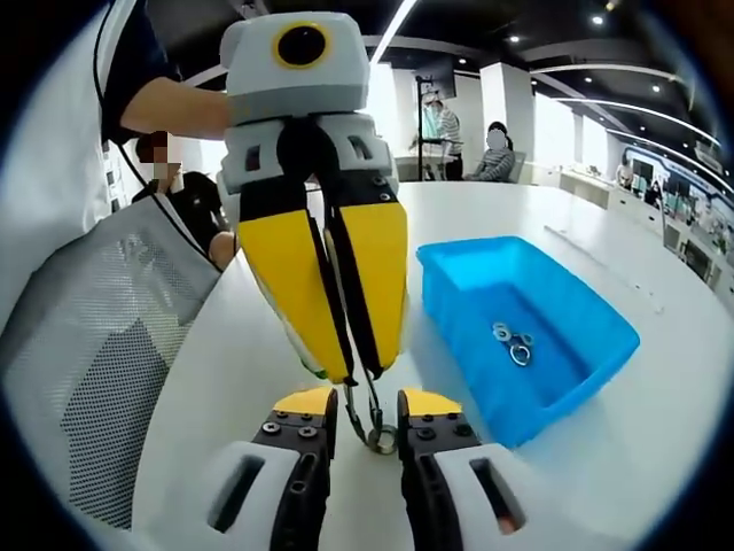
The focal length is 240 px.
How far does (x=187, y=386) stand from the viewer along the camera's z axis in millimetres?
144

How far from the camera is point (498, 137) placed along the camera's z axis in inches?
65.89

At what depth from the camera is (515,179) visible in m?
1.799

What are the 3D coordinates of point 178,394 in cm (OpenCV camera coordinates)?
(-15.5, 9.2, 13.5)

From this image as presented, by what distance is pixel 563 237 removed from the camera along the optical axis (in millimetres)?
338

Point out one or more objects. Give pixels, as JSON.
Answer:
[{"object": "tweezers", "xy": [375, 418]}]

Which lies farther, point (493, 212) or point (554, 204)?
point (554, 204)

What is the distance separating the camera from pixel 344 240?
0.070 m

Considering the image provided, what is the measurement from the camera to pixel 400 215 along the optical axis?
76 millimetres

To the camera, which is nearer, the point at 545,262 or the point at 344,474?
the point at 344,474

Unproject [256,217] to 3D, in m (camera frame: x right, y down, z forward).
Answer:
(-0.035, -0.020, 0.068)

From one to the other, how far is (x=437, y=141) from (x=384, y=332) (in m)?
2.051

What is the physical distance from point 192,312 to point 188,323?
16 millimetres

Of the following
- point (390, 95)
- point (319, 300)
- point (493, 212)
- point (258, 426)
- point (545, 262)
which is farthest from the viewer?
point (390, 95)

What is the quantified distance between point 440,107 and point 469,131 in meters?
2.549

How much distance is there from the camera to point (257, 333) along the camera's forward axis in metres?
0.199

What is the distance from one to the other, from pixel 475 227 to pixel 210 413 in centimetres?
43.0

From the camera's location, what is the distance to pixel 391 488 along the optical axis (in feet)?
0.297
